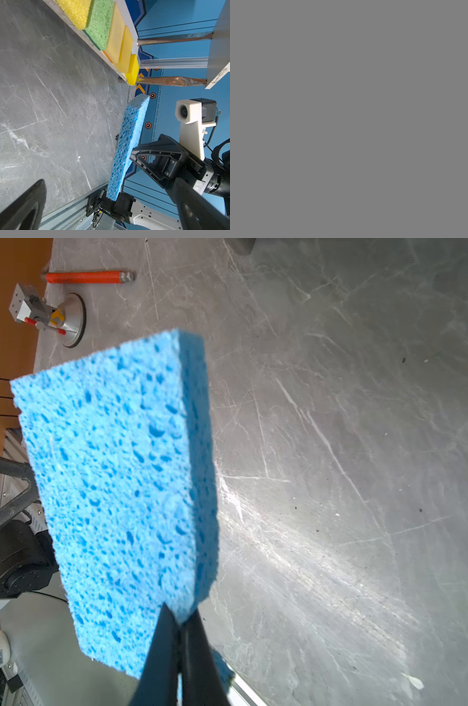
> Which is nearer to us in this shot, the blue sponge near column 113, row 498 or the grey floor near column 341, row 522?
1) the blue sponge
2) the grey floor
1
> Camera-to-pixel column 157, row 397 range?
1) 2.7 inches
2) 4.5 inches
1
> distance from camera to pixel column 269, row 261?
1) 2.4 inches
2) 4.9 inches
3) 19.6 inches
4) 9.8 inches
4
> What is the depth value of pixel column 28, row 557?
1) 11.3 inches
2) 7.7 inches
1
